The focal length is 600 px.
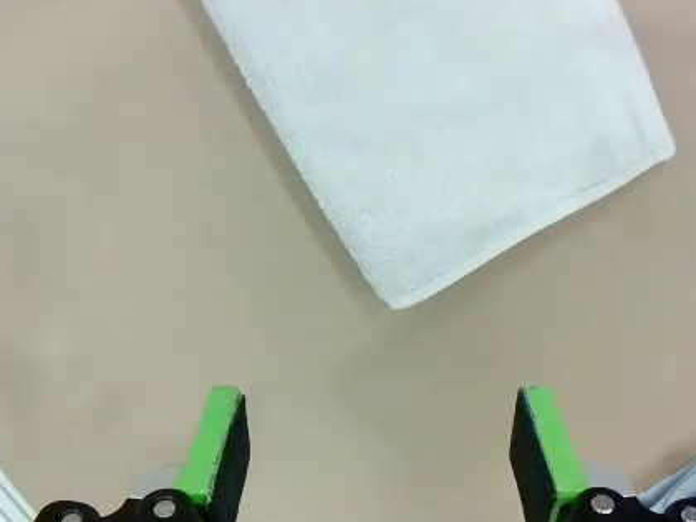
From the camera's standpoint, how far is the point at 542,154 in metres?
0.29

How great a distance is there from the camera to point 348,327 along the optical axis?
1.043 ft

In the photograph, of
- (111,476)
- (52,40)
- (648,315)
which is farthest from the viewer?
(111,476)

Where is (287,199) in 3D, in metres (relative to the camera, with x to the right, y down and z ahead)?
(-0.030, -0.030, 0.297)

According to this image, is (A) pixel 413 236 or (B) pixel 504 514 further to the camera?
(B) pixel 504 514

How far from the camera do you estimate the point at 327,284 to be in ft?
1.02

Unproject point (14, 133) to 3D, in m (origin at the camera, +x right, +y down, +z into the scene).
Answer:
(-0.178, -0.068, 0.282)

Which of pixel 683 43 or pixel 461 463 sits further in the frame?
pixel 461 463

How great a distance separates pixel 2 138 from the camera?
282mm

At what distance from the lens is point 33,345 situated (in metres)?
0.32

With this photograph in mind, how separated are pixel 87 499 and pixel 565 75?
386 millimetres

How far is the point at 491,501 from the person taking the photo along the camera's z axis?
1.172 feet

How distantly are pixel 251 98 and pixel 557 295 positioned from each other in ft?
0.63

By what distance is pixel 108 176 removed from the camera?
0.954ft

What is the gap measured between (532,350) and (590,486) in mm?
232

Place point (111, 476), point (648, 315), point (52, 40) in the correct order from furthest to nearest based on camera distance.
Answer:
point (111, 476) > point (648, 315) > point (52, 40)

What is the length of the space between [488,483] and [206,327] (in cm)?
19.7

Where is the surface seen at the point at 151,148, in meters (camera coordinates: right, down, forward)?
(-0.098, -0.056, 0.287)

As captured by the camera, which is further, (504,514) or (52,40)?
(504,514)

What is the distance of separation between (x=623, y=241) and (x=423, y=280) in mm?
115

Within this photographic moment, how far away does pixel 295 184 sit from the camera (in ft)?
0.97

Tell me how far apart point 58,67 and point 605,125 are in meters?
0.28

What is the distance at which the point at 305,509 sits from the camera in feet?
1.16
